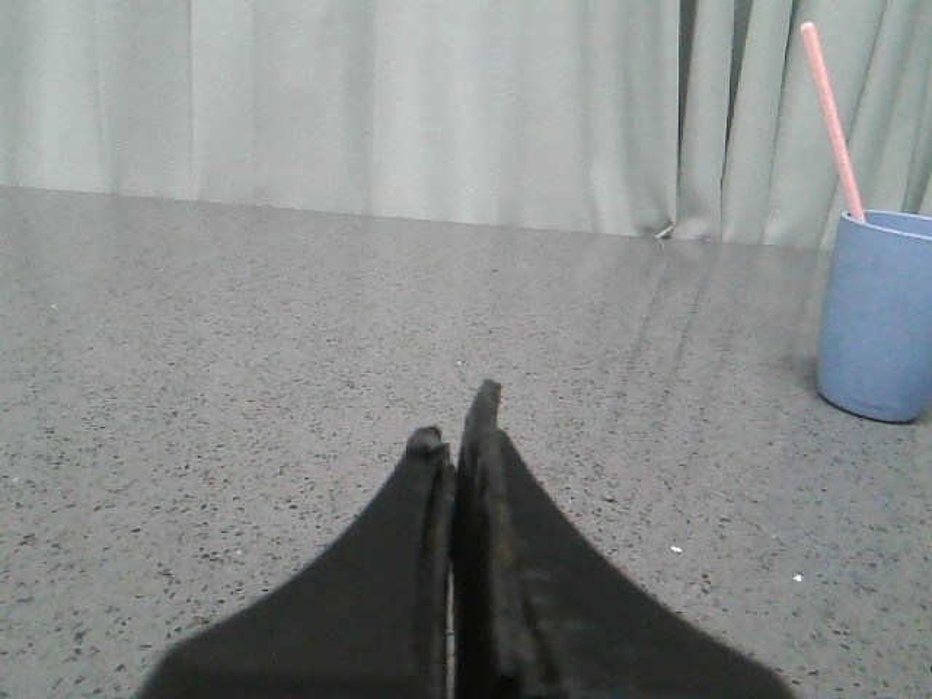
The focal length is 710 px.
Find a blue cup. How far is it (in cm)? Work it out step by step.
Location: (875, 342)
Edges: (875, 211), (875, 418)
Size in the image = 418 − 211 = 207 px
True size ≈ 11.9 cm
Depth = focal length × true size ÷ size in the image = 710 × 11.9 ÷ 207 = 40.8 cm
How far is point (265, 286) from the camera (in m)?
0.526
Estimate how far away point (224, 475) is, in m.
0.291
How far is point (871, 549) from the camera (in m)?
0.283
